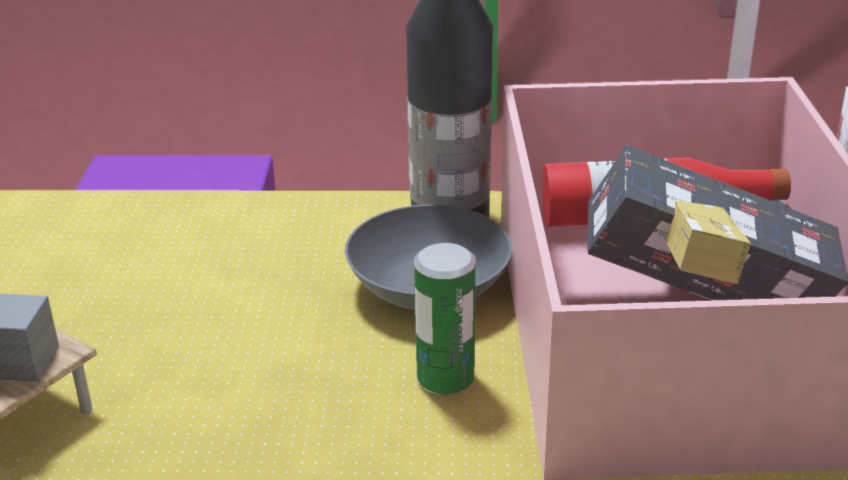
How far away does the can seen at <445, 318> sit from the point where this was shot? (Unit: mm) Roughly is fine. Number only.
1009
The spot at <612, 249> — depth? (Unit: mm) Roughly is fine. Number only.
1010
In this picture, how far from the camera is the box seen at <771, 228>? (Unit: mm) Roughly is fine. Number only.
1014
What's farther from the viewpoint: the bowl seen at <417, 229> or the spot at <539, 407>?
bowl seen at <417, 229>
